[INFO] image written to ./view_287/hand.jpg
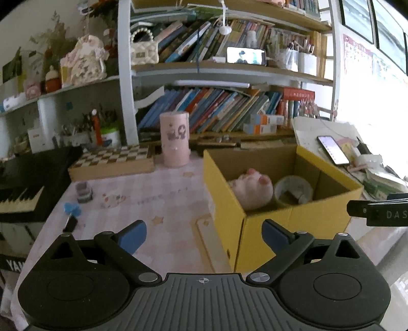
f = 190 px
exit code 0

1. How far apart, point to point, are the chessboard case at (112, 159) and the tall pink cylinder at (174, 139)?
204 mm.
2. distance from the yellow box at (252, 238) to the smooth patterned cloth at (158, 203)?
262 mm.
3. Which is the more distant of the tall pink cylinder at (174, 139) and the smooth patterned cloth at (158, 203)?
The tall pink cylinder.
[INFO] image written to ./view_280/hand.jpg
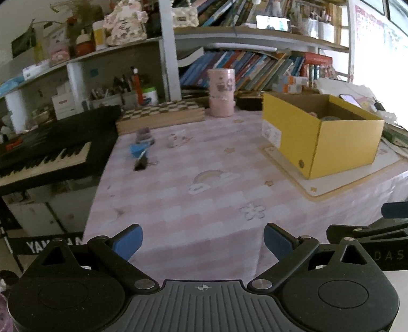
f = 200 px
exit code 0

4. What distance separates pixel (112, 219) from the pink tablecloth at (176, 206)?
109 mm.
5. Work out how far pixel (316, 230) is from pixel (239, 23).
821 mm.
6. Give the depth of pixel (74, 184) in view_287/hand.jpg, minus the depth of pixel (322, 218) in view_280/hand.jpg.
201 mm.
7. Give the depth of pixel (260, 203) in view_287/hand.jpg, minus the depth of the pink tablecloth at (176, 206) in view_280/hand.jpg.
53 mm.
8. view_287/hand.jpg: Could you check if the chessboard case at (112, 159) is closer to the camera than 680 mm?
Yes.
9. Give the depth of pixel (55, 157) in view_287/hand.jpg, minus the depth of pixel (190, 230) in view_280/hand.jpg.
273 mm.
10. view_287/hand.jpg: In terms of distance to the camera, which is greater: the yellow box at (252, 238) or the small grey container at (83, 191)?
The small grey container.
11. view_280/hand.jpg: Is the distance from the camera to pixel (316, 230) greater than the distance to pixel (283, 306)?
Yes.
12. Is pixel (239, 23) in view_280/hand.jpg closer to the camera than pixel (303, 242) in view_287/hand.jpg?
No.
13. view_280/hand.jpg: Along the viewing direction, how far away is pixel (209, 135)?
539 mm.
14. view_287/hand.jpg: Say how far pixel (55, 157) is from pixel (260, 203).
698 mm.
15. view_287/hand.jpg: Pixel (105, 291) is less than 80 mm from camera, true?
Yes.
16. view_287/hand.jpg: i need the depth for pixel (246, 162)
409 mm.
